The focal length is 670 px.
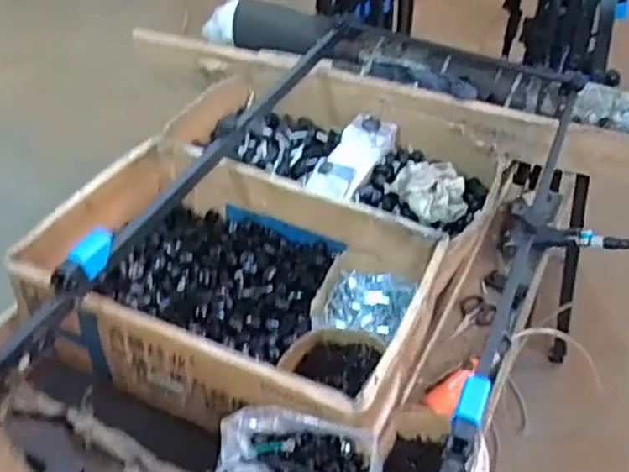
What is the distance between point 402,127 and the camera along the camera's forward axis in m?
1.319

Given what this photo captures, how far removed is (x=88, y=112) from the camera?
94.29 inches

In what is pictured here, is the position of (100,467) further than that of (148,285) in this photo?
No

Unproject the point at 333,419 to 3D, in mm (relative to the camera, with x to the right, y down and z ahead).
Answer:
(22, 204, 747)

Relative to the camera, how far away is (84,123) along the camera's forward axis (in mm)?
2399

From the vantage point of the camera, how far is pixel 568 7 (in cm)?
129.7

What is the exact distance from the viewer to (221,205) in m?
1.138

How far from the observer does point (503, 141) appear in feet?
4.162

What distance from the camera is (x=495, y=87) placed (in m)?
1.311

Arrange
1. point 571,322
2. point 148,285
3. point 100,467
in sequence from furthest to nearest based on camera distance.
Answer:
point 571,322 → point 148,285 → point 100,467

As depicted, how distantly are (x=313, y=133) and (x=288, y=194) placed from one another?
327 millimetres

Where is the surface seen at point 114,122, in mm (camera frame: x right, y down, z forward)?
(-694, -396, 2361)

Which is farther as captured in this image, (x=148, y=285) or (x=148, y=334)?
(x=148, y=285)

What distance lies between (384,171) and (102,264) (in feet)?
2.055

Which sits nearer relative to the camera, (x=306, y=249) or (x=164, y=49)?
(x=306, y=249)

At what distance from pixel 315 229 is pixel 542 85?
1.853 ft

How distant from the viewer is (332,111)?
136.9 centimetres

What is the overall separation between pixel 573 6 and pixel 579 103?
190 mm

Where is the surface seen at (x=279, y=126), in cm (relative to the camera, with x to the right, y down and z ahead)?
(-7.2, -22.3, 137.0)

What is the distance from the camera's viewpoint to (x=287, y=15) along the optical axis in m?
1.459

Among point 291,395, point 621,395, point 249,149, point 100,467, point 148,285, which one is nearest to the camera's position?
point 100,467

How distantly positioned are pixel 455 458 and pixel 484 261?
64.8cm

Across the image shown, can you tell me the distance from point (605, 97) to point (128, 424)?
104.8 cm
